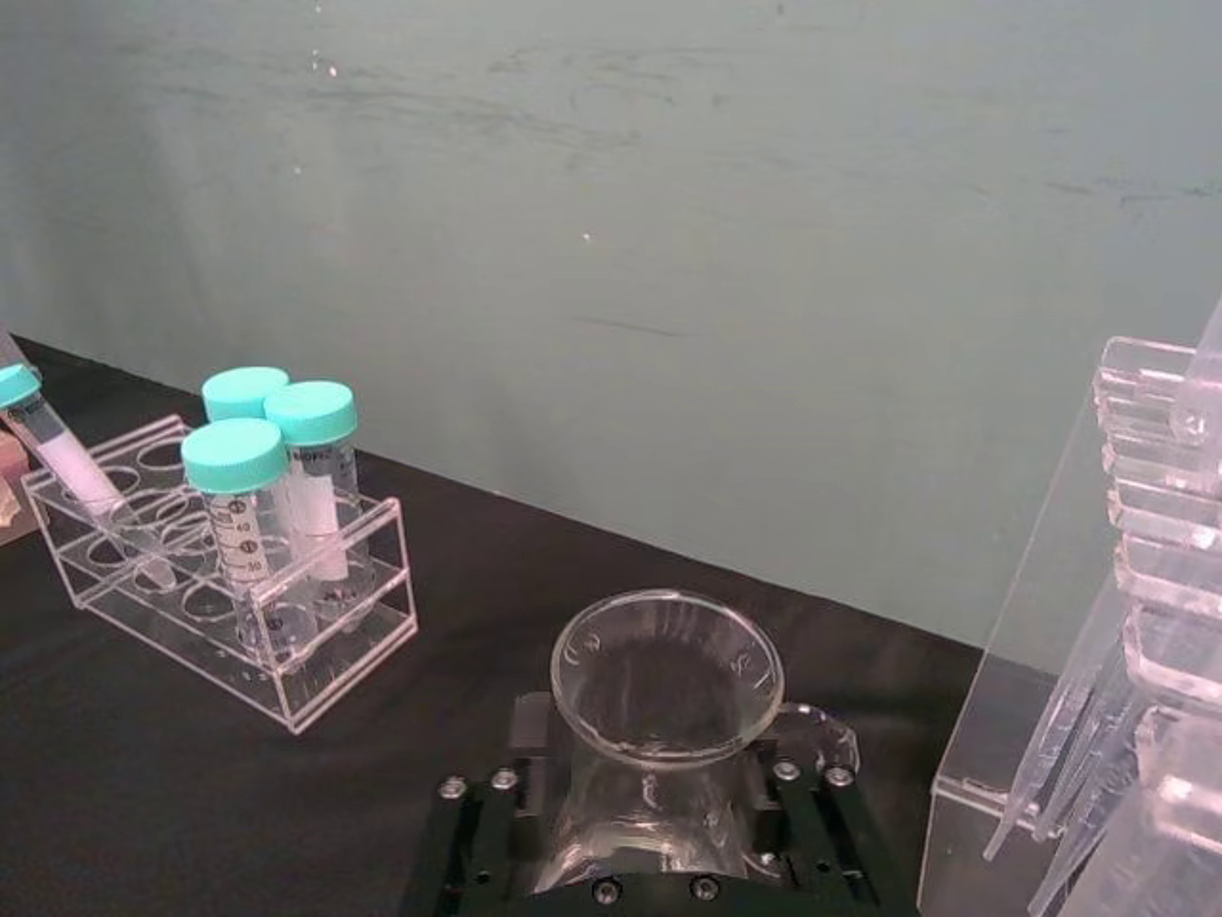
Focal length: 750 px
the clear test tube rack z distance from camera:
12.3 inches
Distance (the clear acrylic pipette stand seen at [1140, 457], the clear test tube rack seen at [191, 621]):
13.1 inches
